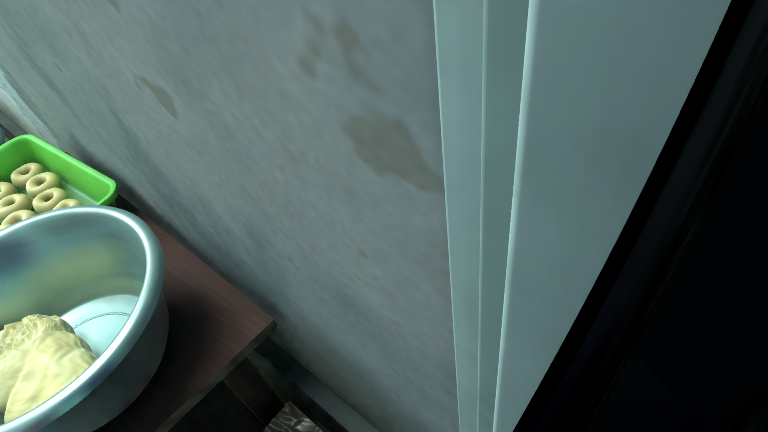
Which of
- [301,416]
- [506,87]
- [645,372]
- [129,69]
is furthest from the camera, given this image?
[301,416]

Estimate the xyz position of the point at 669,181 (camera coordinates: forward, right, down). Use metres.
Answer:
(0.018, 0.011, -0.001)

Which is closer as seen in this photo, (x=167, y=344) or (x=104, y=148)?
(x=167, y=344)

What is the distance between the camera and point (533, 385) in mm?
105

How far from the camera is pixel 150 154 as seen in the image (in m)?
0.531

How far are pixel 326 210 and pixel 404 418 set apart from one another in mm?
334

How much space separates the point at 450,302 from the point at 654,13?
0.241 meters

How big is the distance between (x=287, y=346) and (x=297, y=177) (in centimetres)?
52.0

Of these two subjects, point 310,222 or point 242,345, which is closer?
point 310,222

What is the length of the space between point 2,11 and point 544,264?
71.8 cm

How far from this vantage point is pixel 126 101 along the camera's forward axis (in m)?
0.455

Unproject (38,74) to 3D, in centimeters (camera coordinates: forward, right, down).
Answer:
(66.9, -47.9, -19.6)

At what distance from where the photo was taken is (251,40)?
23.3 centimetres

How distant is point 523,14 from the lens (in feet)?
0.268

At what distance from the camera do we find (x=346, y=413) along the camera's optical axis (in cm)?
71.8

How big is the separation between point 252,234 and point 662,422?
0.361 metres

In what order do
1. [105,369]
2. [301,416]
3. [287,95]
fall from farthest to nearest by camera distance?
[301,416] → [105,369] → [287,95]

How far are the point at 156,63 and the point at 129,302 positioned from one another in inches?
17.04

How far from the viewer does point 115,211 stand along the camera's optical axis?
0.589 m

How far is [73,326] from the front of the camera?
0.646 meters

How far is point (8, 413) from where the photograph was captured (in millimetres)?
516

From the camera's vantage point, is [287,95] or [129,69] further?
[129,69]

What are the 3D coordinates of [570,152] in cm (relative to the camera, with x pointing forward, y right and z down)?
(5.8, 2.2, -0.8)
